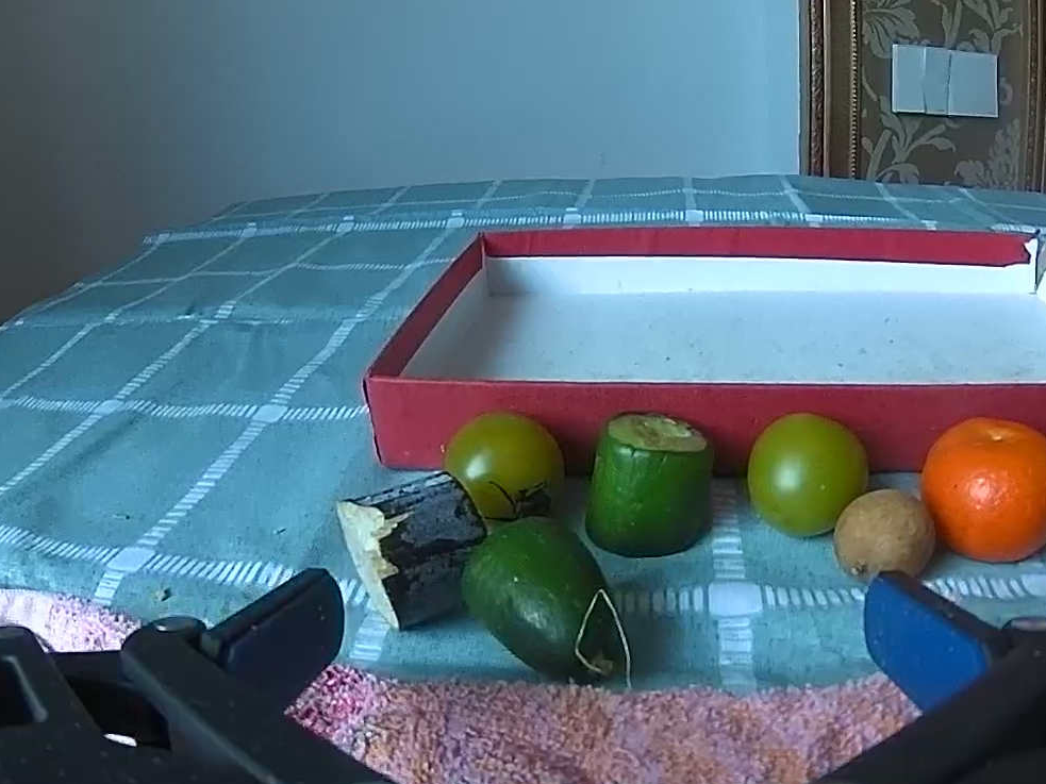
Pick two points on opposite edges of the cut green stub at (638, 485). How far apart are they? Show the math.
Real size ≈ 3.3 cm
Edge pixels: (589, 483), (711, 489)
Size in the image = √((711 - 589)² + (489 - 483)²) = 122 px
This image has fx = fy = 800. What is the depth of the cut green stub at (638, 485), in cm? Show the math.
Distance = focal length × real size / size in the image = 800 × 3.3 / 122 = 21.6 cm
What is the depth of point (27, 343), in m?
0.388
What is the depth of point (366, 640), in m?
0.183
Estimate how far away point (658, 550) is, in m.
0.212
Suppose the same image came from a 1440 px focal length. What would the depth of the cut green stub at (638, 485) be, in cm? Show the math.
Distance = focal length × real size / size in the image = 1440 × 3.3 / 122 = 39.0 cm
